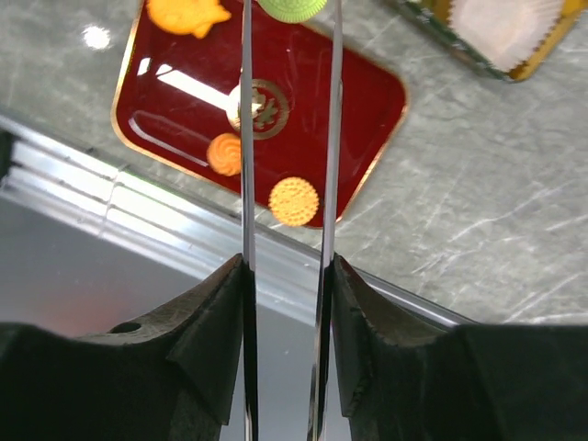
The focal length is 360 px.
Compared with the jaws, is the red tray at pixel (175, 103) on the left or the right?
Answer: The red tray at pixel (175, 103)? left.
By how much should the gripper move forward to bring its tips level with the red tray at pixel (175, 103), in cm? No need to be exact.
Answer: About 22 cm.
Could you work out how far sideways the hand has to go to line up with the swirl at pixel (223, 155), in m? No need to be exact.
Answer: 0.07 m to the left, more or less.
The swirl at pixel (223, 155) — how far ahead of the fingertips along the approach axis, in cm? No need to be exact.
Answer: 19 cm more.
